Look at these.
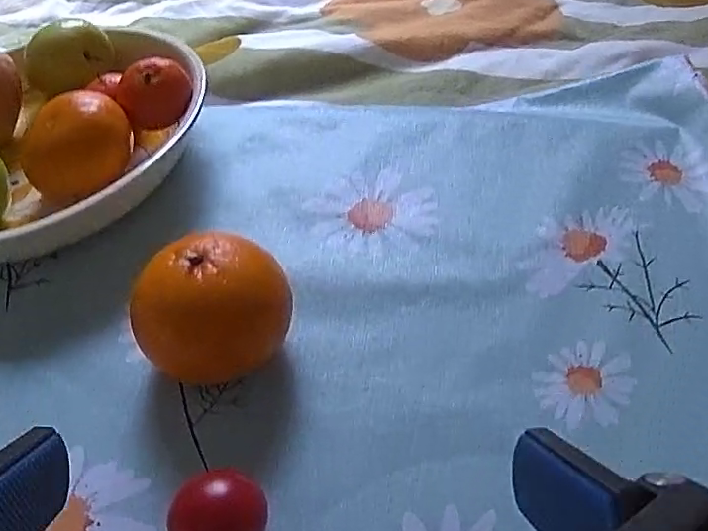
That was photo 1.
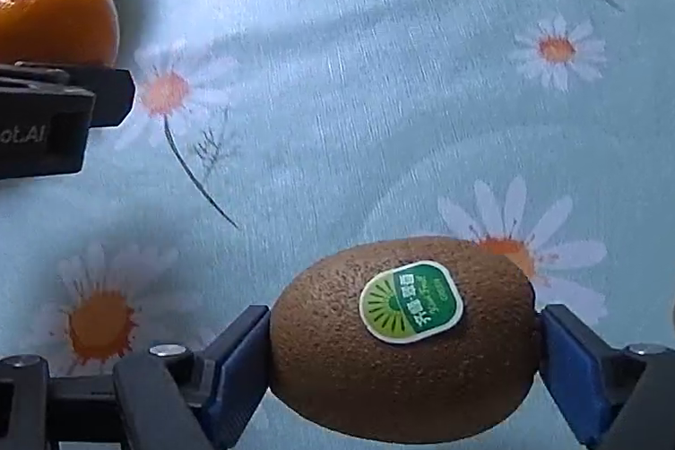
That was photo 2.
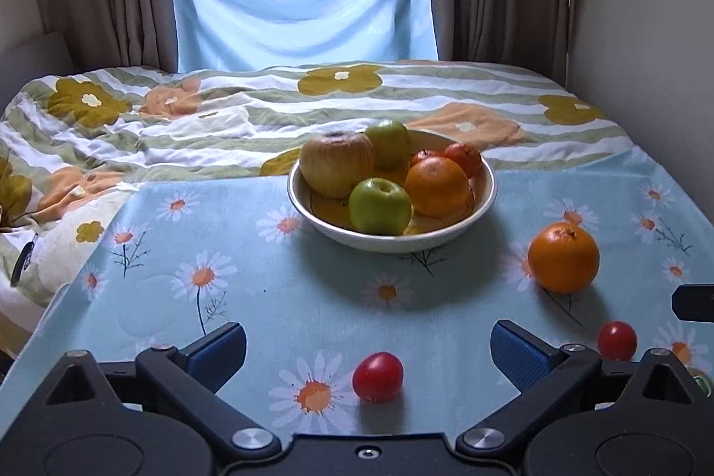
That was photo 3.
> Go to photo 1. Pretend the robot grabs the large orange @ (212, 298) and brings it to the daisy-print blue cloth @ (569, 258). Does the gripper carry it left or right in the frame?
Right.
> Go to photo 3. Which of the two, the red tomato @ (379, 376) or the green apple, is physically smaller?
The red tomato.
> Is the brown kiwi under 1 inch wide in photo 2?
No.
